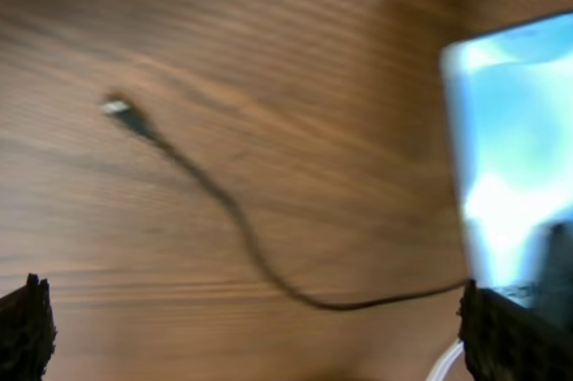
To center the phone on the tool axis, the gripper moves 12.8 cm to the right and 2.0 cm up.
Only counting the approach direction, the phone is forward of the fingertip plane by 12.9 cm.
